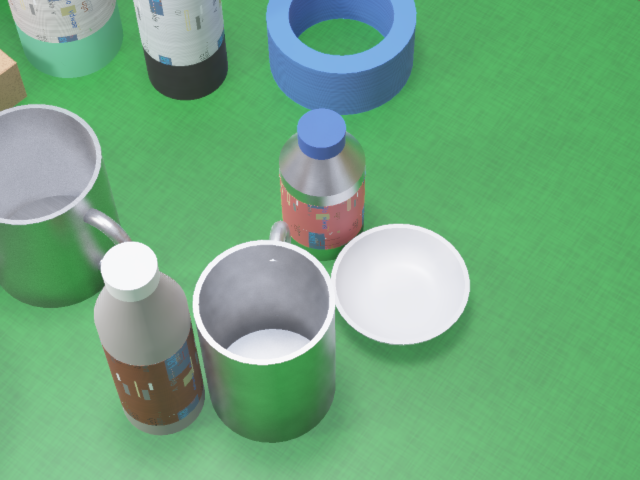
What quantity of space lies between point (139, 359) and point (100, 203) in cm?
13.0

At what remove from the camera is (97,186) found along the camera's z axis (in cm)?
83.3

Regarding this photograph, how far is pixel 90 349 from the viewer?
2.896 feet

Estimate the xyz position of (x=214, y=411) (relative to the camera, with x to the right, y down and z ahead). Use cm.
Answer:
(-6.7, 10.9, 85.8)

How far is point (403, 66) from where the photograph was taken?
97.0 centimetres

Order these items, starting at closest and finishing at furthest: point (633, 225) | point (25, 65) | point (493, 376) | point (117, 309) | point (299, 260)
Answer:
point (117, 309)
point (299, 260)
point (493, 376)
point (633, 225)
point (25, 65)

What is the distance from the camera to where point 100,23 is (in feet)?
3.185

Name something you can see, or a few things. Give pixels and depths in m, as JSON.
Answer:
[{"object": "mug", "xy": [42, 186], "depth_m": 0.929}, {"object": "bottle", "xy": [148, 341], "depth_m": 0.749}]

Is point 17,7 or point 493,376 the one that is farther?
point 17,7

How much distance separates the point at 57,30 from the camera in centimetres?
95.6

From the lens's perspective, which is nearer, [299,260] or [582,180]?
[299,260]

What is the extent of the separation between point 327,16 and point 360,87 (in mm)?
95

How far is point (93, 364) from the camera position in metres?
0.877

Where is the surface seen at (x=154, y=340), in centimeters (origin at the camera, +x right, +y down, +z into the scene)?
(-9.2, 5.6, 75.0)

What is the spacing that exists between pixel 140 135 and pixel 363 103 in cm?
16.2

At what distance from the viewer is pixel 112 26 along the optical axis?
989 millimetres

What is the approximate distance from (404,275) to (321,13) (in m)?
0.233

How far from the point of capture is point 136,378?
781 mm
